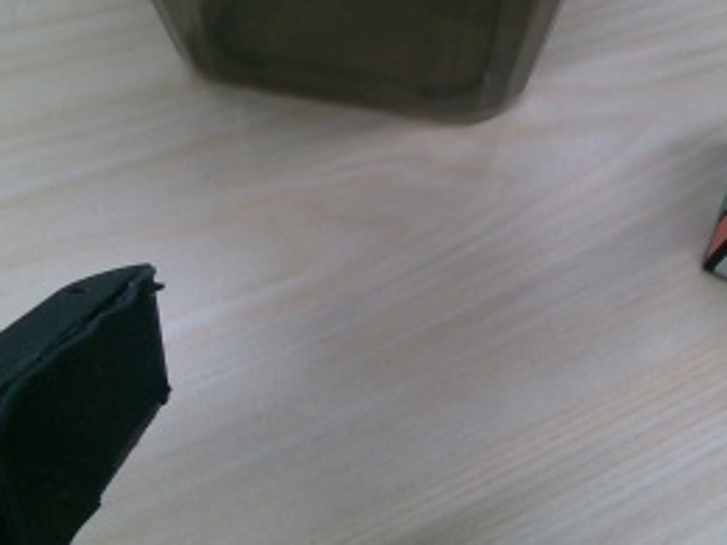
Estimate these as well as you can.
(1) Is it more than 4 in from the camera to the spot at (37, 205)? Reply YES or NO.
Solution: YES
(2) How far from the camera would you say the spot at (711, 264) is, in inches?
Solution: about 6.6 in
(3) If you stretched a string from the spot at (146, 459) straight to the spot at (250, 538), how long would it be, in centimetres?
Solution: about 3.2 cm
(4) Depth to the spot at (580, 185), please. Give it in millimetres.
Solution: about 188 mm
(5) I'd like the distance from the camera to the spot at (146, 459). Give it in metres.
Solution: about 0.153 m
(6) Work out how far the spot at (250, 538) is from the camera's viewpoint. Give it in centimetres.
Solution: about 14.4 cm
